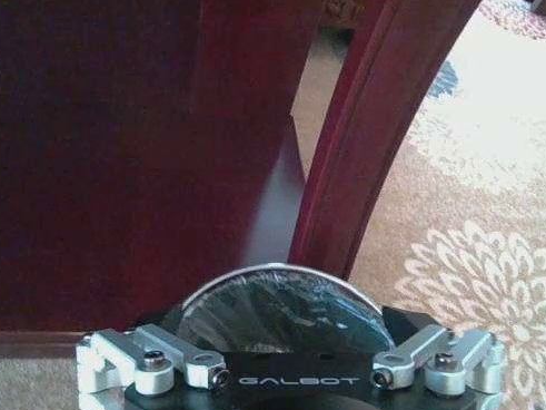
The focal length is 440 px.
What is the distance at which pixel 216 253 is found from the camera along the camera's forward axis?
1.988 feet

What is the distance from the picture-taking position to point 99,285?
0.540 m

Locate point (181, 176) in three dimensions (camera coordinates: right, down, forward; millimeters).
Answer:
(-143, -44, 681)

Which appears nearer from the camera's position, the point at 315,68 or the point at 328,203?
the point at 328,203

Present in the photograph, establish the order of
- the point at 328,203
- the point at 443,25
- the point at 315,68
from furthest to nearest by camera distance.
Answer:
the point at 315,68
the point at 328,203
the point at 443,25

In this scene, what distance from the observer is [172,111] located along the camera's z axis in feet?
2.498

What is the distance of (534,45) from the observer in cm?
143.9

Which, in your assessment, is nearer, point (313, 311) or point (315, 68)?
point (313, 311)

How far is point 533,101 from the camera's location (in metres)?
1.194

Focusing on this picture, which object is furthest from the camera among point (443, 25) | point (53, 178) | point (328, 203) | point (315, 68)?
point (315, 68)

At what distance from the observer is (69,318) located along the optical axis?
507 millimetres

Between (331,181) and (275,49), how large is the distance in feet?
1.189

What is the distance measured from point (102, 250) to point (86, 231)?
4.0 cm

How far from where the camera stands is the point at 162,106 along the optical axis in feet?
2.472

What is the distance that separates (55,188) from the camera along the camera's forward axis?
0.618 m

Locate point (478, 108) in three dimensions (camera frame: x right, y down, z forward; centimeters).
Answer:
(51.9, -24.3, 111.1)

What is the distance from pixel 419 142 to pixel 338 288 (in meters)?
0.677

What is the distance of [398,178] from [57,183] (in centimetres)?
62.1

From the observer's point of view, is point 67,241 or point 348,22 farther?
point 348,22

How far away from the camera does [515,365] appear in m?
0.664

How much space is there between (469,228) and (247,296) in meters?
0.590

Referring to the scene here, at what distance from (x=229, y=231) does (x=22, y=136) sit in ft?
1.177

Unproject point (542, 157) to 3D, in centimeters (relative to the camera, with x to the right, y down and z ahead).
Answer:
(63.2, -11.1, 103.2)
